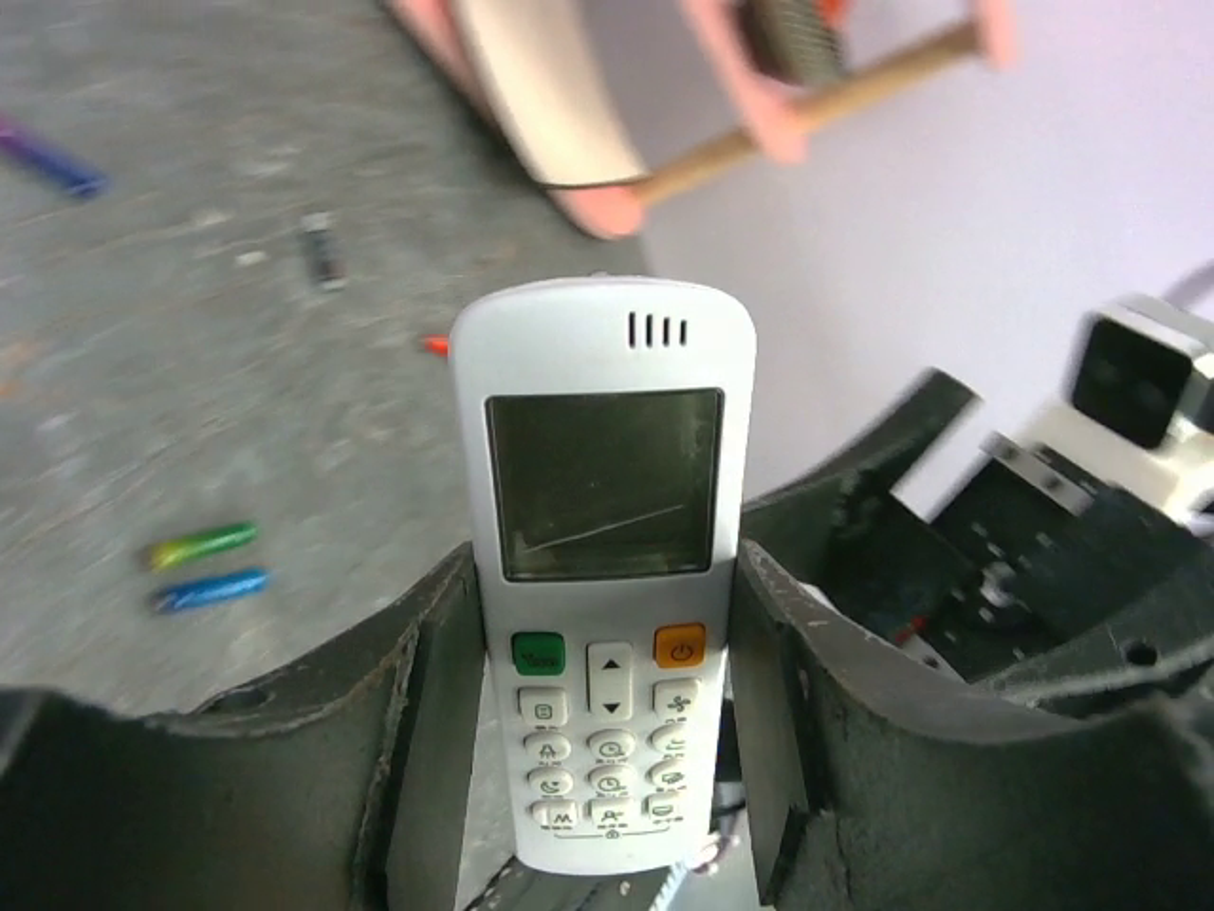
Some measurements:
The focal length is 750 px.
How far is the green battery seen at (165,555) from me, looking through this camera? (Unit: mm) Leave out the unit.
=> 289
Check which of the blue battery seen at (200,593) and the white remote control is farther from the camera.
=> blue battery
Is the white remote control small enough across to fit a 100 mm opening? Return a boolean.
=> True
